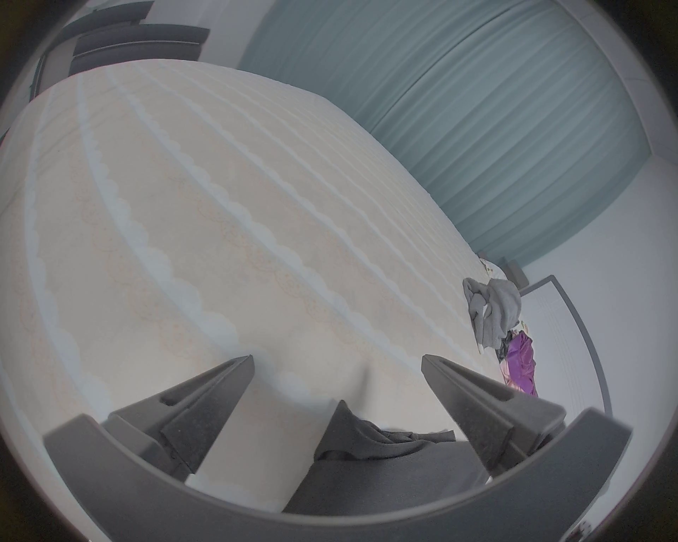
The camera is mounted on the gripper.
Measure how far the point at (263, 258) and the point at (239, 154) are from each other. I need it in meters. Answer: 0.142 m
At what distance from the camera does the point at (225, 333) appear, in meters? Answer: 0.094 m
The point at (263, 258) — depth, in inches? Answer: 5.3 in
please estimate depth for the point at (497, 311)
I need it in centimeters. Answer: 33.3 cm
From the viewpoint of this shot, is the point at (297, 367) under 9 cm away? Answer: nope
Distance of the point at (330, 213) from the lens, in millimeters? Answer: 217 mm
